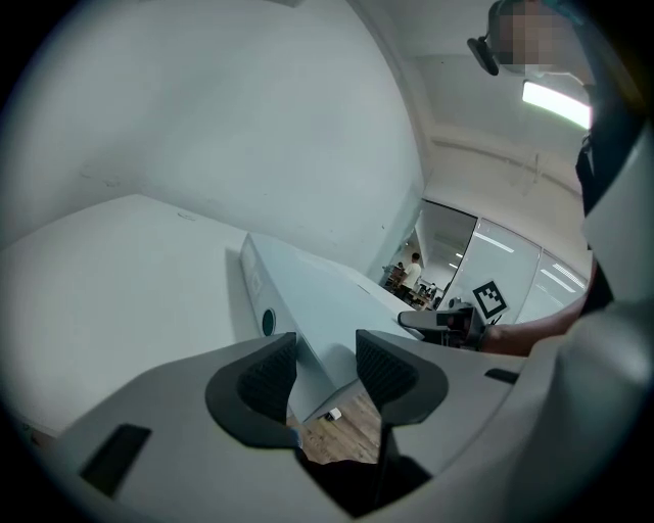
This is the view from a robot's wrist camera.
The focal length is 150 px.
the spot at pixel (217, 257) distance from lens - 11.4 inches
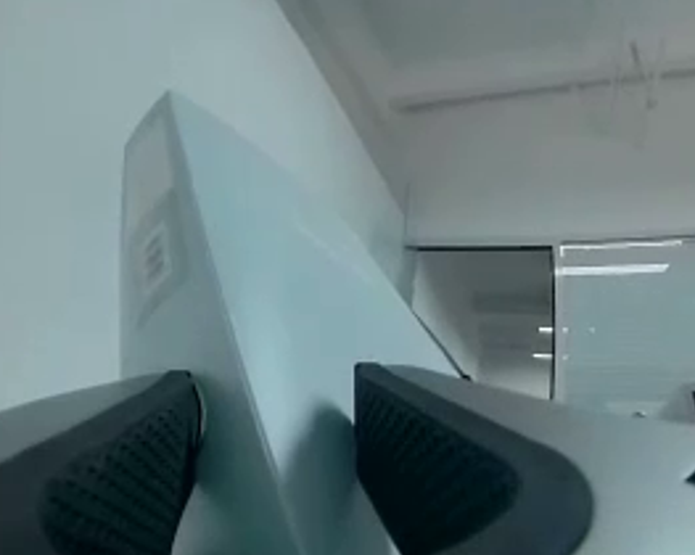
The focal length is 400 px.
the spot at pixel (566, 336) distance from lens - 82.8 inches
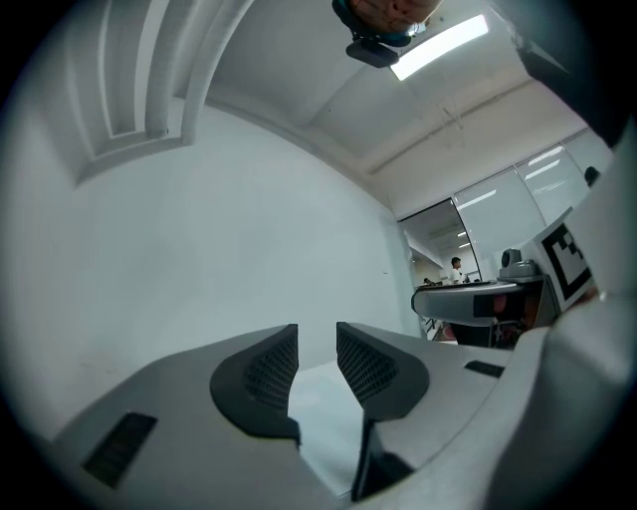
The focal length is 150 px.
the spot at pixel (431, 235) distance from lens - 161.6 inches
